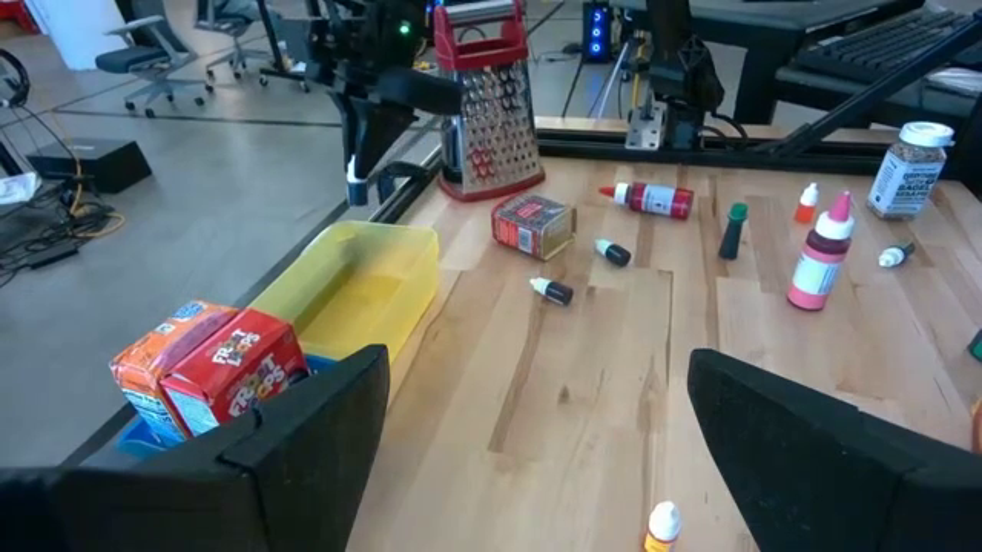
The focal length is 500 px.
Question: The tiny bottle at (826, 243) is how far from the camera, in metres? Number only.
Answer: 0.391

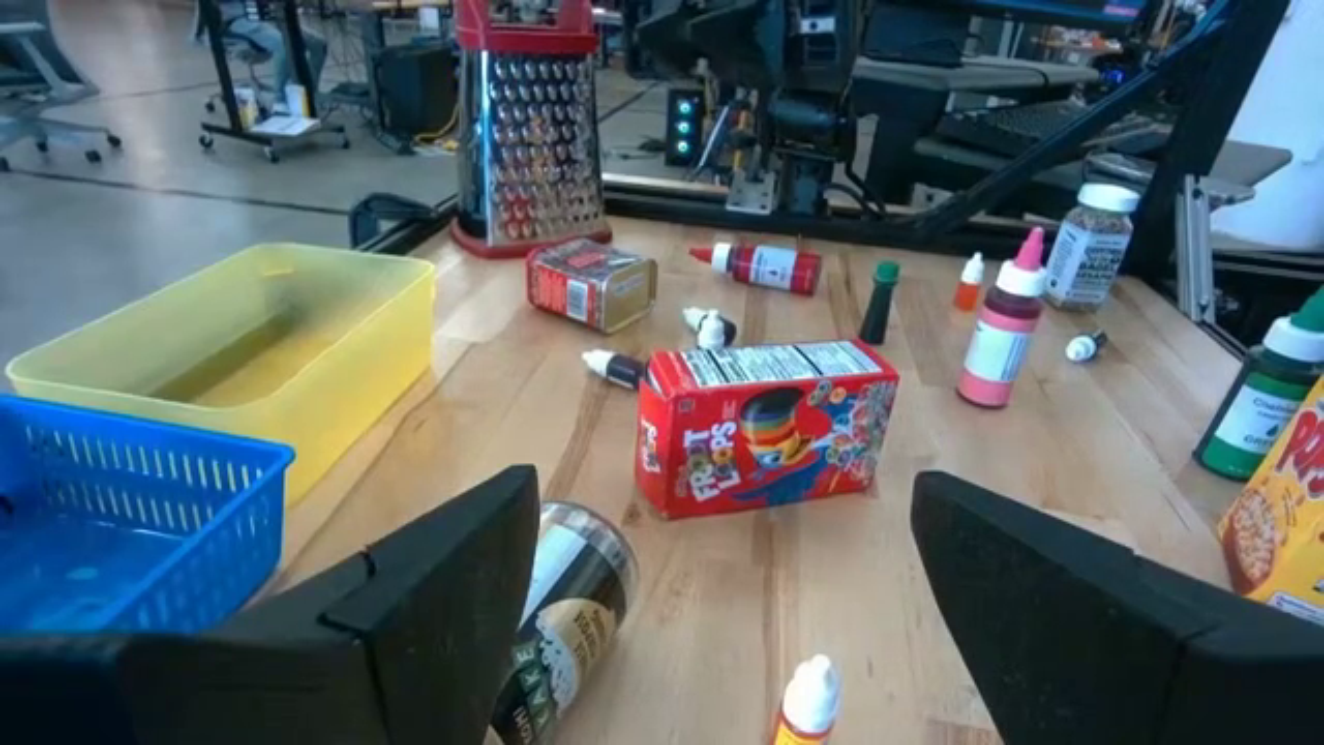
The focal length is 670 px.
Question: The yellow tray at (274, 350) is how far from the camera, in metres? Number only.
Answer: 0.392

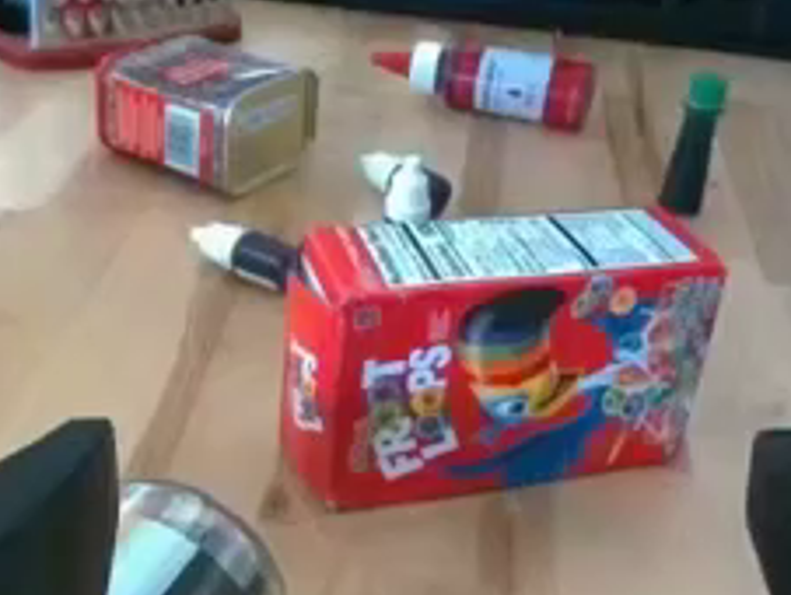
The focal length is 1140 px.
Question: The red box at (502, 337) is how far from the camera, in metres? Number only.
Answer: 0.297

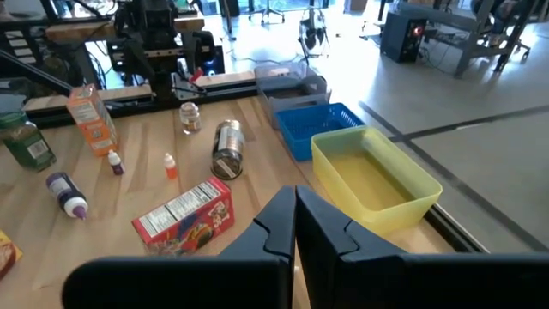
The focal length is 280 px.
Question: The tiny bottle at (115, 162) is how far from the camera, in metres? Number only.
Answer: 0.494

